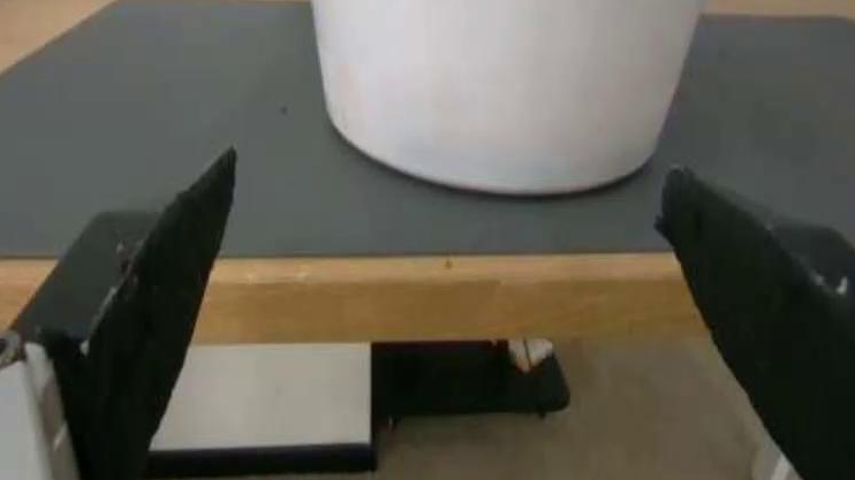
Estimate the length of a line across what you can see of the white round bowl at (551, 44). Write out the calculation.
Actual size ≈ 18.4 cm
Endpoints: (314, 25), (686, 56)
Size in pixels = √((686 − 314)² + (56 − 25)²) = 373 px
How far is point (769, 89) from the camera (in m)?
0.429
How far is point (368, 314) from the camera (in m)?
0.224
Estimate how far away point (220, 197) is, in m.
0.123
